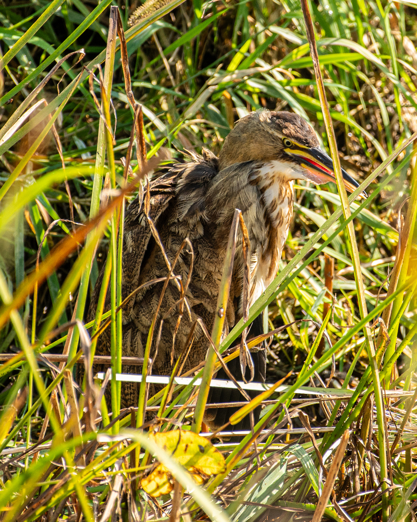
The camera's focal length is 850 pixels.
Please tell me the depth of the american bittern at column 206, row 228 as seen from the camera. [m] 0.934 m.
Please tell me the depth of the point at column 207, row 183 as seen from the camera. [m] 0.959 m.
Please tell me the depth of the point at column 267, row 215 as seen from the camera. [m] 0.947 m.
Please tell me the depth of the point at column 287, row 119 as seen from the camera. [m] 0.891 m.
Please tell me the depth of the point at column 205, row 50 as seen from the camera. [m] 1.250 m.
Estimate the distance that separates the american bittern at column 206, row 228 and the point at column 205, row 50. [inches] 16.4 in.
